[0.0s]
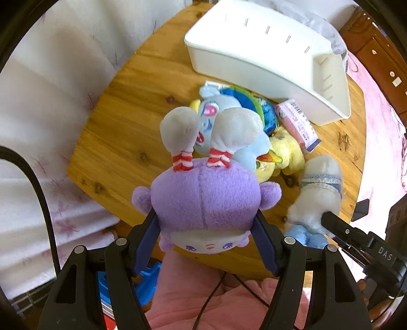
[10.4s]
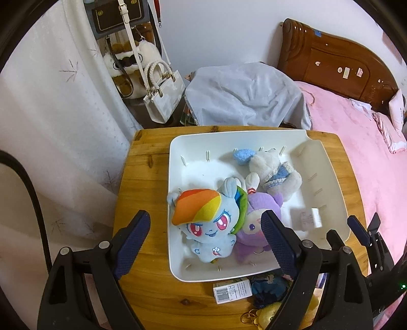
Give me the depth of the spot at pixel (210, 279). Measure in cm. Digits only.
16.6
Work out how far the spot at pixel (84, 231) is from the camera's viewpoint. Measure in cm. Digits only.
33.2
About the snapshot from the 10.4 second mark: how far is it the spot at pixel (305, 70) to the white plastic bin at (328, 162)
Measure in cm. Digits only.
74.5
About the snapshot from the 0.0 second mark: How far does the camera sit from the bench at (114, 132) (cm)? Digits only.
30.3
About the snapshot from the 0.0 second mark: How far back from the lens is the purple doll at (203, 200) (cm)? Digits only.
8.5
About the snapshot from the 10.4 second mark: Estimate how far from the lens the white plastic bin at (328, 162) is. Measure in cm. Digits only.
22.4
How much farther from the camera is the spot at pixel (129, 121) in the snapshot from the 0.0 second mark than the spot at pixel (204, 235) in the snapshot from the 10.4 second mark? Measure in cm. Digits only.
9.8
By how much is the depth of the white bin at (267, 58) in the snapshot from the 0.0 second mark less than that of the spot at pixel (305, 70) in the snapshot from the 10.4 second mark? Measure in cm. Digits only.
36.1
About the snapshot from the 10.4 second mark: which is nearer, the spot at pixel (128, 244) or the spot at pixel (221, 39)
spot at pixel (128, 244)
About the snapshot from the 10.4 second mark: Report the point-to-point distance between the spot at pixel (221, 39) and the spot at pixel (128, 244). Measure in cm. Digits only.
93.3
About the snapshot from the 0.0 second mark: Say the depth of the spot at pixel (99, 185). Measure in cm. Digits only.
30.2
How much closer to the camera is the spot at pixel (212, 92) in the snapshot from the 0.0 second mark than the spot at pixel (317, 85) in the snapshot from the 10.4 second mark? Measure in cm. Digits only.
46.1
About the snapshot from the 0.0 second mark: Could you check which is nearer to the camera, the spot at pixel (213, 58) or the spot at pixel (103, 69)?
spot at pixel (213, 58)
